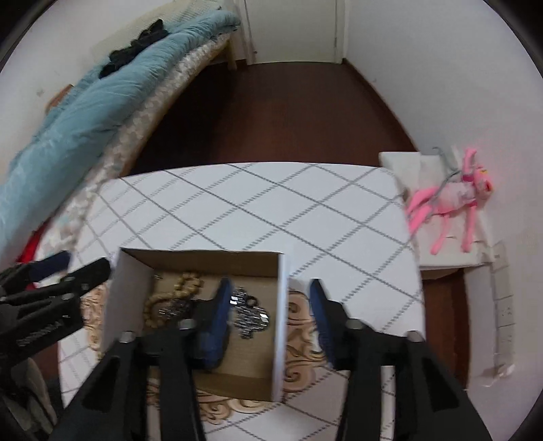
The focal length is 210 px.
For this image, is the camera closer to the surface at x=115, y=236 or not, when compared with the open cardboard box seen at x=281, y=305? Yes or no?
No
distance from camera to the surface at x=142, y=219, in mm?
I'd estimate 280 millimeters.
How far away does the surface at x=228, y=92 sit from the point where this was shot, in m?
Roughly 1.289 meters from the viewpoint.
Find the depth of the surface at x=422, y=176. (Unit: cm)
The depth is 55.1 centimeters.
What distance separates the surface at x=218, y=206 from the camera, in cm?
About 27.4 centimeters.
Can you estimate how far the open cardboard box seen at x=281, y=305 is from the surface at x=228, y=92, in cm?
Straight line: 160.6 centimeters.
